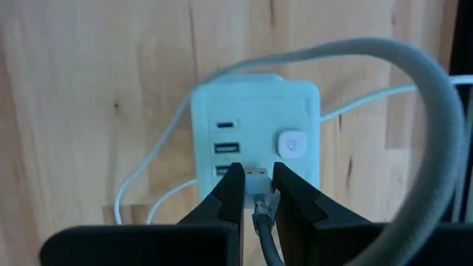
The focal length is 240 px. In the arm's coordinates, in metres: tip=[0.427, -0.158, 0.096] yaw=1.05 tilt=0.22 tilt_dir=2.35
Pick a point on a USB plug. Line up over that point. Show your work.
USB plug: pixel (257, 175)
Going straight down, the gripper lands at: (259, 174)
Offset right in the image: about -0.002 m
Offset up in the image: about 0.001 m
Image right, in the arm's axes = (cos(yaw), sin(yaw)) = (cos(1.05), sin(1.05)) = (0.498, 0.867)
Image up, in the arm's axes = (-sin(yaw), cos(yaw)) = (-0.867, 0.498)
Move = offset right * image right + offset up * image up = -0.002 * (0.498, 0.867) + 0.001 * (-0.867, 0.498) = (-0.002, -0.001) m
Target = tip + move = (0.427, -0.158) + (-0.002, -0.001) = (0.425, -0.159) m
Length of the move = sqrt((-0.002)^2 + (-0.001)^2) = 0.002 m
Lined up before moving (within 0.02 m)? 0.002 < 0.02, so yes
